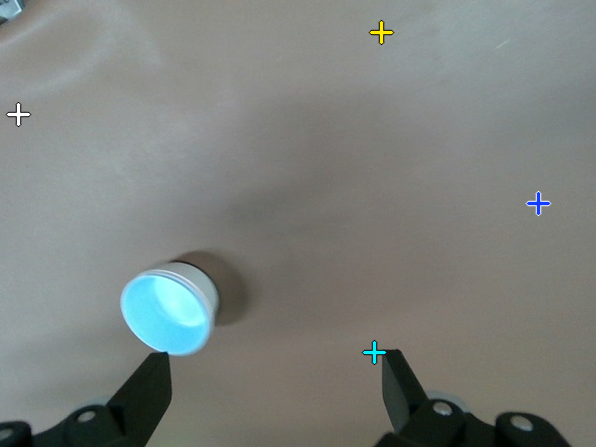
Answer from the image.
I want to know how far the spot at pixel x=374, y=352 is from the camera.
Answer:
49.5 centimeters.
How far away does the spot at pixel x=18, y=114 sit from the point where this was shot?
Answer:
47.5 centimeters.
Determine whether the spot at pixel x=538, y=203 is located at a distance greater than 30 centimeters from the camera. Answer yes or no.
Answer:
Yes.
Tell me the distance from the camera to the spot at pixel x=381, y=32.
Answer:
35.3 centimeters.
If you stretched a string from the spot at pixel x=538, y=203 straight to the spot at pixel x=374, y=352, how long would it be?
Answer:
27.5 centimeters.
